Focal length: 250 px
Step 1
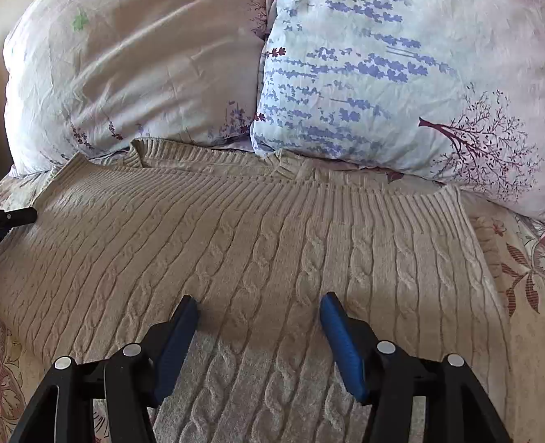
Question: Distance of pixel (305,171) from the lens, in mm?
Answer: Roughly 213 mm from the viewpoint.

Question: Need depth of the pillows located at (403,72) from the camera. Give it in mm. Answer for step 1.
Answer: Depth: 152 mm.

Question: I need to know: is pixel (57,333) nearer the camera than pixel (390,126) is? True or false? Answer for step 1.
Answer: True

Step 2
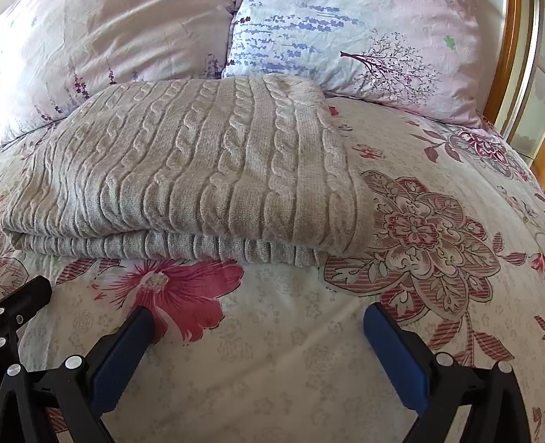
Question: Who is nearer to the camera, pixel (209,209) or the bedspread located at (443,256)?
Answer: The closer one is pixel (209,209).

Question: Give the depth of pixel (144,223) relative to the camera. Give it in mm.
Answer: I'd estimate 103 mm.

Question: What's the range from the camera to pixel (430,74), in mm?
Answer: Its depth is about 244 mm.

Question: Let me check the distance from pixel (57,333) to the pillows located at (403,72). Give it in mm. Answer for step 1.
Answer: Around 301 mm, point to point.

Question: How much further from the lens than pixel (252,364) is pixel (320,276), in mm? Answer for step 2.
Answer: Something like 31 mm.

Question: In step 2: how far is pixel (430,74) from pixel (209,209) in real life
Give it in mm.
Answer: About 342 mm.

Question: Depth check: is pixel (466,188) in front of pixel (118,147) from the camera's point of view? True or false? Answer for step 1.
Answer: True

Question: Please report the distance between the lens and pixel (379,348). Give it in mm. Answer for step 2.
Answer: It's roughly 85 mm from the lens.

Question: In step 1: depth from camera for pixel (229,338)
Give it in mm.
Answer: Pixel (229,338) sits about 108 mm away.

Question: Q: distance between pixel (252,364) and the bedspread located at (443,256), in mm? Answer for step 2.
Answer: They're about 128 mm apart.

